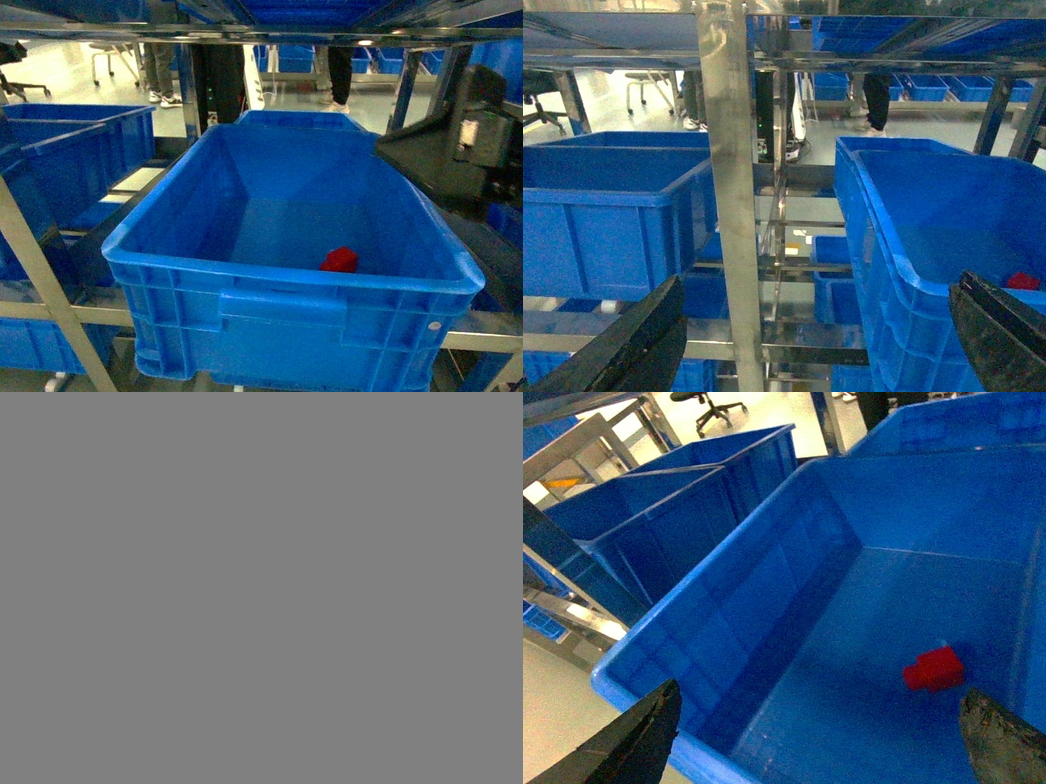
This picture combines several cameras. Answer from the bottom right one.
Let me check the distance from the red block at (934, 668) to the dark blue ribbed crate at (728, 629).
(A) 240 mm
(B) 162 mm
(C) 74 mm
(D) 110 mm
A

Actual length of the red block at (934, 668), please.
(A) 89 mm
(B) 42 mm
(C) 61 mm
C

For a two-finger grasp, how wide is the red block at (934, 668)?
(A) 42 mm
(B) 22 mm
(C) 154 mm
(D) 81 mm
A

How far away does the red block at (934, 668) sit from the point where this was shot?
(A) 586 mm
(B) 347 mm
B

